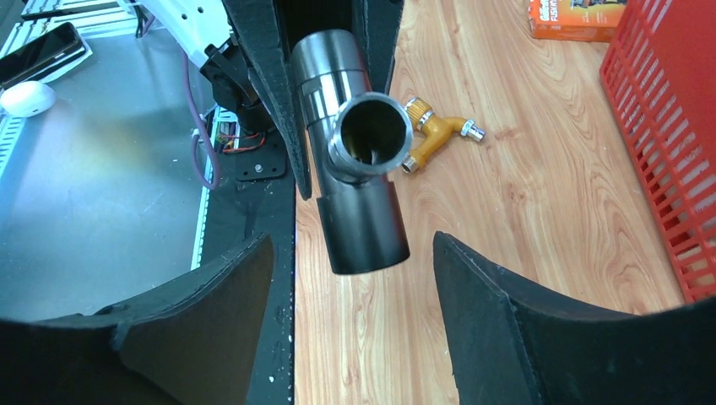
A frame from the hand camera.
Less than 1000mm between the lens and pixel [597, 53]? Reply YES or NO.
YES

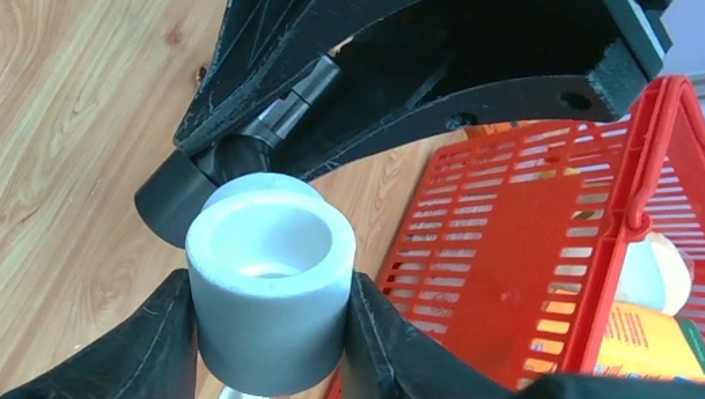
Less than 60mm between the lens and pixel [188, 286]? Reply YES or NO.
NO

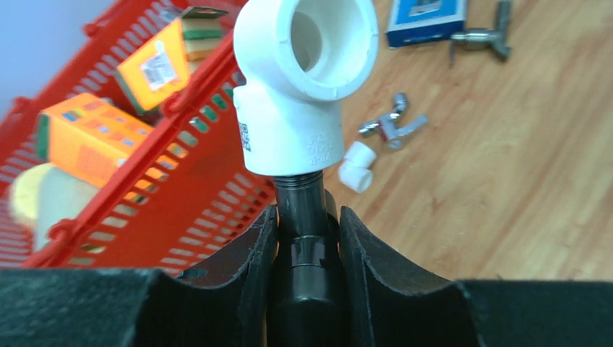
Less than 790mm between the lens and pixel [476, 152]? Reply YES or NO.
YES

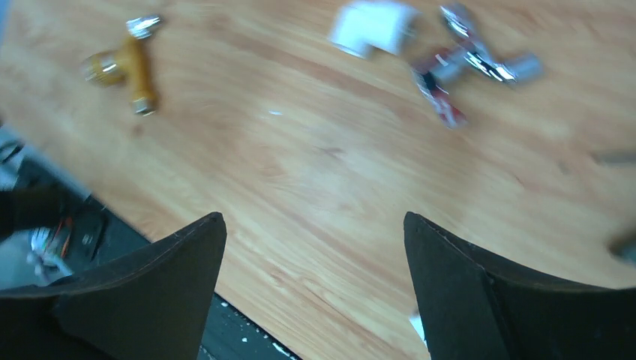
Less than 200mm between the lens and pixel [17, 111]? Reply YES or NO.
NO

